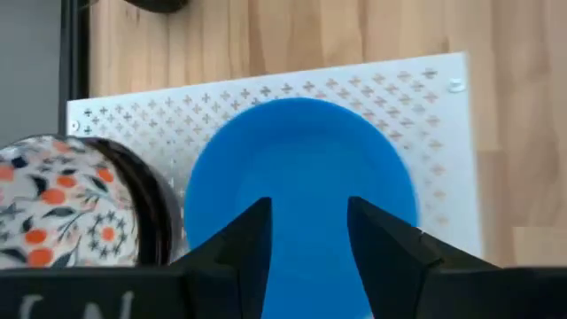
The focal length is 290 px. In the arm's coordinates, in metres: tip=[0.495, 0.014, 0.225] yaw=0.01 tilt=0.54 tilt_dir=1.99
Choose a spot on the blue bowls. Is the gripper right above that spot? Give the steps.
Blue bowls: pixel (301, 191)
Going straight down, the gripper lands at: (329, 208)
Offset right in the picture ~ -0.016 m
Offset up in the picture ~ 0.010 m
Picture right, in the arm's axes = (cos(yaw), sin(yaw)) = (cos(0.01), sin(0.01)) = (1.000, 0.010)
Picture up, in the arm's axes = (-sin(yaw), cos(yaw)) = (-0.010, 1.000)
Move = offset right * picture right + offset up * picture up = -0.016 * (1.000, 0.010) + 0.010 * (-0.010, 1.000) = (-0.016, 0.010) m
Goal = tip + move = (0.495, 0.014) + (-0.016, 0.010) = (0.479, 0.024) m
Length of the move = sqrt((-0.016)**2 + 0.010**2) = 0.019 m
Lined up (within 0.02 m)? 0.019 < 0.02, so yes
